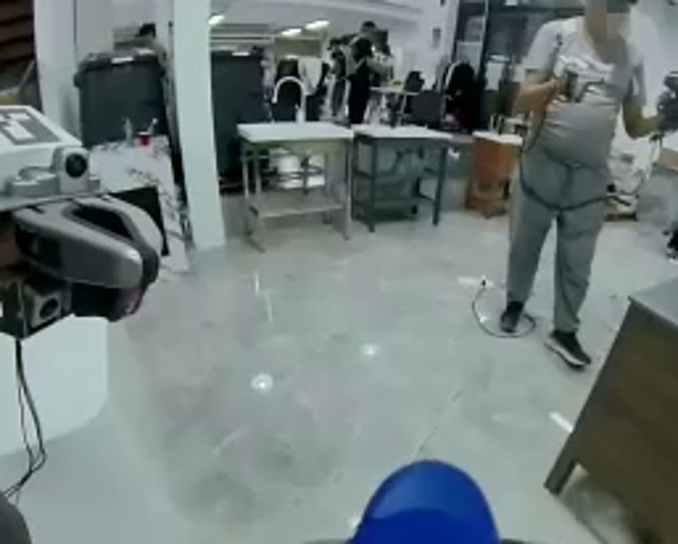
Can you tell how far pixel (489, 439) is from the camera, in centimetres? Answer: 131.8
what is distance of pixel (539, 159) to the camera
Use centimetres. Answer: 156.5
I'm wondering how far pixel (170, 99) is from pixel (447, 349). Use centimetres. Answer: 254.5
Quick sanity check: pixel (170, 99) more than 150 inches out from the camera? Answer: no
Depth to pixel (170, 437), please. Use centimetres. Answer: 140.5
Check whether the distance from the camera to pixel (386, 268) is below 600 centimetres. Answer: yes
